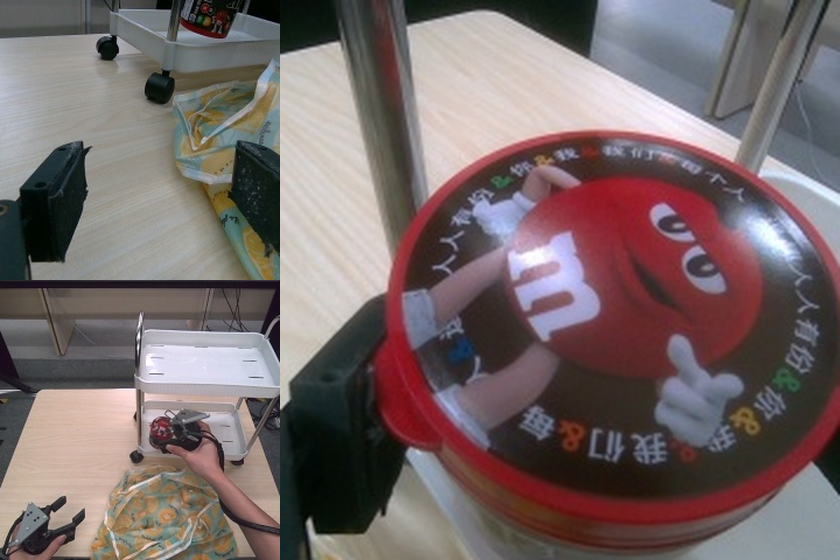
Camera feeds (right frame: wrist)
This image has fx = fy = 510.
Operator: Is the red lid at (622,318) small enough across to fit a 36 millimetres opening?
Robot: Nope.
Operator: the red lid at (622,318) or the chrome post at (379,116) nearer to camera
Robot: The red lid.
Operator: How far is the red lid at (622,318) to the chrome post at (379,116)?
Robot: 65 millimetres.
